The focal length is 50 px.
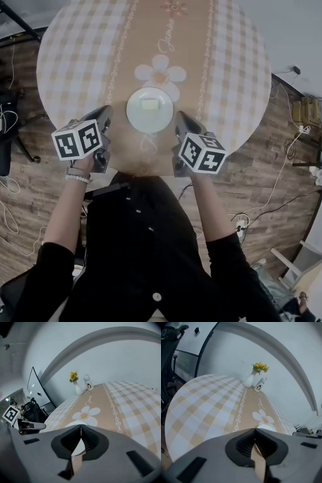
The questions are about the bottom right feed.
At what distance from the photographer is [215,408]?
0.634ft

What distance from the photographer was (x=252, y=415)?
0.820 ft

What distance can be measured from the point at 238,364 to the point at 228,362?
0.453 feet

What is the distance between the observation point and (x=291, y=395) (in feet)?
2.152

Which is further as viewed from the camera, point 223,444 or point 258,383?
point 258,383

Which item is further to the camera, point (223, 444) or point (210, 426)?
point (210, 426)

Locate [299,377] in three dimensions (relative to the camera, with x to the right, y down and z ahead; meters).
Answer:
(0.930, -0.429, 0.474)

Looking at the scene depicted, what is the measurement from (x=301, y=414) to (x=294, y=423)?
35.6 cm

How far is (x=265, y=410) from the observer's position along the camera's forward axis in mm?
349

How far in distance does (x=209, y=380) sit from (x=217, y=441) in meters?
0.366

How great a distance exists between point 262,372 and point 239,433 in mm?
780

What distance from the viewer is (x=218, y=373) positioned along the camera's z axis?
74.0 cm

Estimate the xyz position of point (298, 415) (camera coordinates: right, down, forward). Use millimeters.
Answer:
(1439, 361, 822)

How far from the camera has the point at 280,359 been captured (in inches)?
18.22

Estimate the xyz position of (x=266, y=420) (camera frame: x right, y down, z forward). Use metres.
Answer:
(0.143, 0.108, 0.265)

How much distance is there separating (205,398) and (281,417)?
560mm

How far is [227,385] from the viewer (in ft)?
1.236

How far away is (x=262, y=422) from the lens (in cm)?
24.1

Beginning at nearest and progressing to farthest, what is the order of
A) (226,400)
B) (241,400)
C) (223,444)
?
(223,444), (226,400), (241,400)

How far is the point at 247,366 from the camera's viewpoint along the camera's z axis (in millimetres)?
627

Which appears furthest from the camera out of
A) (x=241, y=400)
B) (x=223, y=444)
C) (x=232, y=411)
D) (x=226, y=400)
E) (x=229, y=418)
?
(x=241, y=400)

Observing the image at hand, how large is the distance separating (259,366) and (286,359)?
1.775ft

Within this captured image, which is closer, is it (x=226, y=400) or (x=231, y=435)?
(x=231, y=435)
